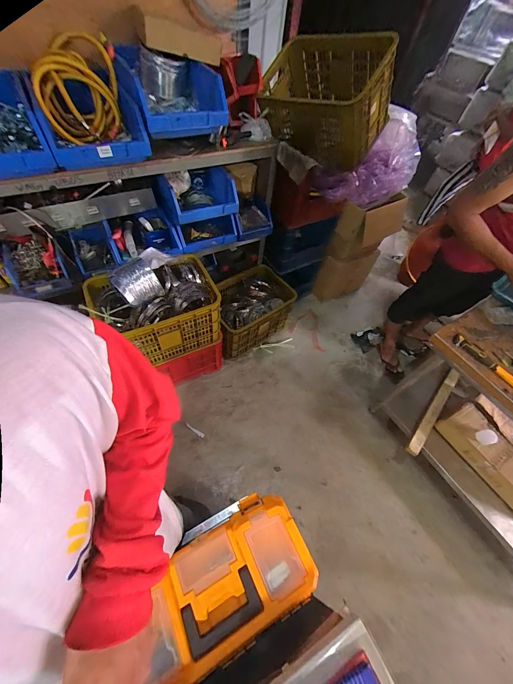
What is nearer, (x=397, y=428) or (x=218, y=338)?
(x=218, y=338)

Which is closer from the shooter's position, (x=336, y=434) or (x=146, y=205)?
(x=146, y=205)

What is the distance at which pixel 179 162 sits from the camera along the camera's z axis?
1070mm

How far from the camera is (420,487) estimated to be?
134.2 centimetres

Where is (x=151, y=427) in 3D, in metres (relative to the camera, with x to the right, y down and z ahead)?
(-0.139, 0.114, 0.359)

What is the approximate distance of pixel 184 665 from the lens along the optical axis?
499 millimetres

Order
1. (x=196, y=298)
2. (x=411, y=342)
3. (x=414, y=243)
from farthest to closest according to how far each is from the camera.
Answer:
(x=414, y=243) → (x=411, y=342) → (x=196, y=298)

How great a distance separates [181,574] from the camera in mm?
573

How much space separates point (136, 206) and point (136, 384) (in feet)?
3.887

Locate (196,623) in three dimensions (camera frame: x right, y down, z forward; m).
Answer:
(-0.120, 0.564, 0.540)

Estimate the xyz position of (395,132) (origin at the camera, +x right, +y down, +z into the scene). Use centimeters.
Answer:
(78.2, -117.8, 151.4)

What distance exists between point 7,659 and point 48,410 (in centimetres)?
19.8

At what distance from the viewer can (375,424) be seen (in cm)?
152.8

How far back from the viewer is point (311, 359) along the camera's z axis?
1765 mm

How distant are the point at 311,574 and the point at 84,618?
0.502 m

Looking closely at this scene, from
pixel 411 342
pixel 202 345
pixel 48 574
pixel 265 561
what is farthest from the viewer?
pixel 411 342

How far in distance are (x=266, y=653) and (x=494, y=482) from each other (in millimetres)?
1227

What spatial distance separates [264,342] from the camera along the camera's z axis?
5.827 ft

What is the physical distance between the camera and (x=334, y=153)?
1.240 m

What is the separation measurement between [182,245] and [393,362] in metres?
1.480

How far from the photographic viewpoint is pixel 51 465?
20.6 centimetres

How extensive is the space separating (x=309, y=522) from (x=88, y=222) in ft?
5.597

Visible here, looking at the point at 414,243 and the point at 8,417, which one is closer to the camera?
the point at 8,417
